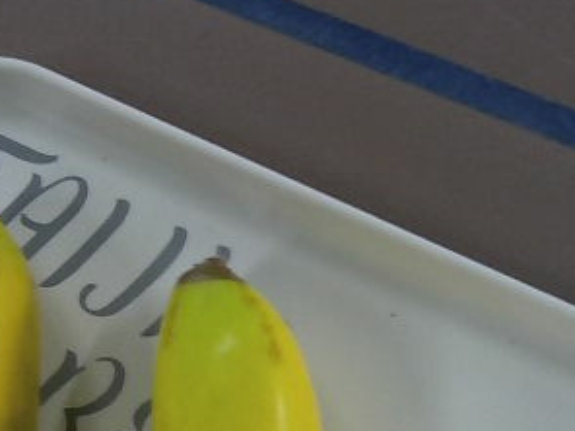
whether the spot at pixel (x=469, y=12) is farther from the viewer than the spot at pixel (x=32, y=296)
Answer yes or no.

yes

